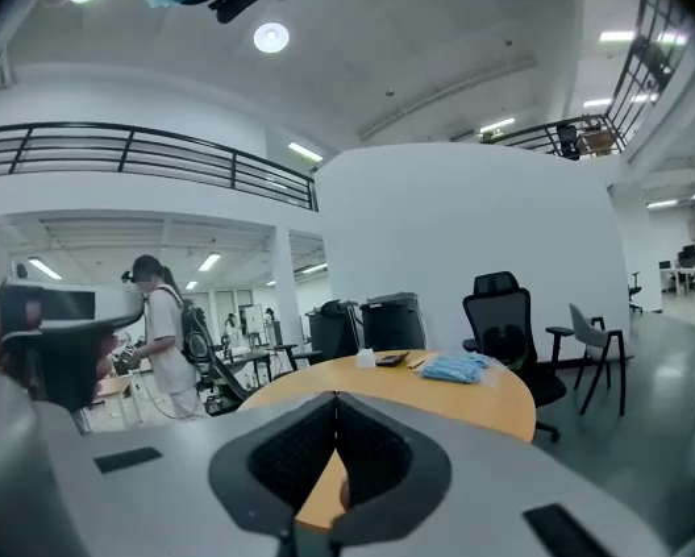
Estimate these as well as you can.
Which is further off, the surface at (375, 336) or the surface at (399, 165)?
the surface at (399, 165)
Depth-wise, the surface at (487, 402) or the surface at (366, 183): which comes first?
the surface at (487, 402)
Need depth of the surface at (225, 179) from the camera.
2.30 m
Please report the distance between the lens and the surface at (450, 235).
2.15 m
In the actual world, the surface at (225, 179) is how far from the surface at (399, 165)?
2.36 m
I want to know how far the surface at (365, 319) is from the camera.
2.03 m
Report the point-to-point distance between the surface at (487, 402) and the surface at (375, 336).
1.52 m
